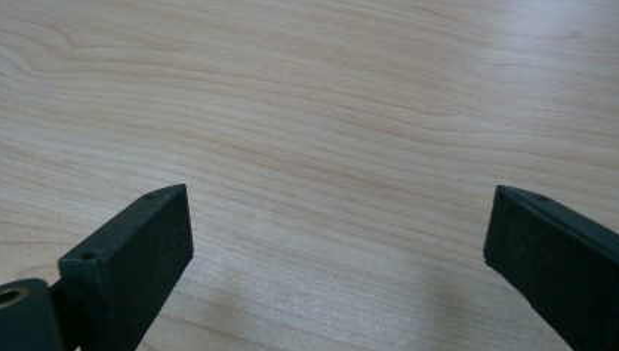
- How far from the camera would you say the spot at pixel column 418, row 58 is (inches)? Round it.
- 7 in
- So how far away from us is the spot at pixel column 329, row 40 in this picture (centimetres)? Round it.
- 19 cm
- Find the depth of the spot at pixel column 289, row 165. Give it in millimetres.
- 140 mm
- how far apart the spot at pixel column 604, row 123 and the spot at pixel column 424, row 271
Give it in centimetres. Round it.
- 12 cm
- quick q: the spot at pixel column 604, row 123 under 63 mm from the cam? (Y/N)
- N
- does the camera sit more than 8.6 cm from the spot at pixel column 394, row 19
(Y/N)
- Y
